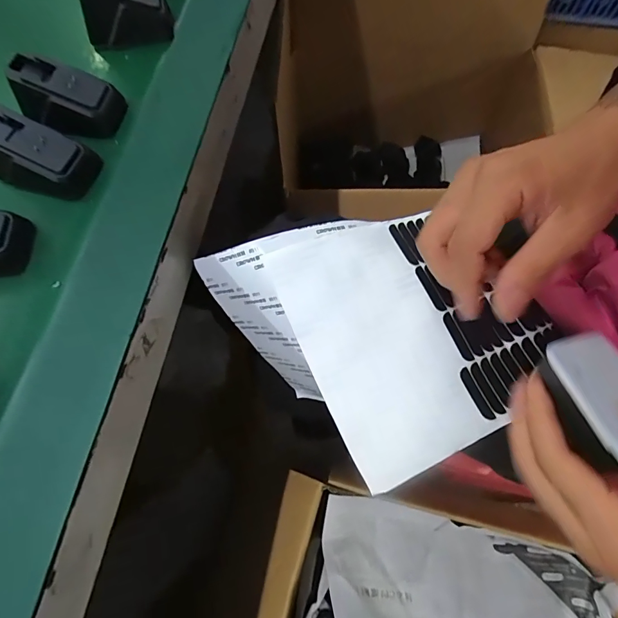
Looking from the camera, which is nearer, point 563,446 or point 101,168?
point 563,446

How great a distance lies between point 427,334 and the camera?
0.872 ft

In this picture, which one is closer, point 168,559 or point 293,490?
point 293,490

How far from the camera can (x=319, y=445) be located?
784 mm

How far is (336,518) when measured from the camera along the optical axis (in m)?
0.50

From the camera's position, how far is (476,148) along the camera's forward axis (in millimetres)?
979

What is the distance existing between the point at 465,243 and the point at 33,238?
11.39 inches

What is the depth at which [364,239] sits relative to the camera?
286 mm

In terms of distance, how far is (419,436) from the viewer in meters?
0.24

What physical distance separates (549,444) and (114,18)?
0.44m

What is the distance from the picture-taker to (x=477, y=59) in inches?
43.53

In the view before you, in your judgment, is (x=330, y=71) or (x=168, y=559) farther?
(x=330, y=71)

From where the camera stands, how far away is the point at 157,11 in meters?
0.34

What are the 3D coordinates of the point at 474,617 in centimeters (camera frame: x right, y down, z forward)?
(20.3, 37.6, 46.7)

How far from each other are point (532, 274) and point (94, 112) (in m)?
0.32

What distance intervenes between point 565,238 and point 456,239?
5.5cm

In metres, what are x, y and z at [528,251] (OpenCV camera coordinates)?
(0.119, -0.031, 0.205)

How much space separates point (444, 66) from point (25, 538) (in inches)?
50.97

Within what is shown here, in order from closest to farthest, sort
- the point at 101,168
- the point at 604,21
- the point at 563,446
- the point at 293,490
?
the point at 563,446 → the point at 101,168 → the point at 293,490 → the point at 604,21

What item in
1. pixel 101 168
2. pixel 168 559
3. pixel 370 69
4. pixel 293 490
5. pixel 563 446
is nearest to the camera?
pixel 563 446

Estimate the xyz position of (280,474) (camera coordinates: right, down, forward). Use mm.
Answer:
(-52, 320, 768)

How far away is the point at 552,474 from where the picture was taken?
0.602ft

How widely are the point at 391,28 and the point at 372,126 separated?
22.2 cm
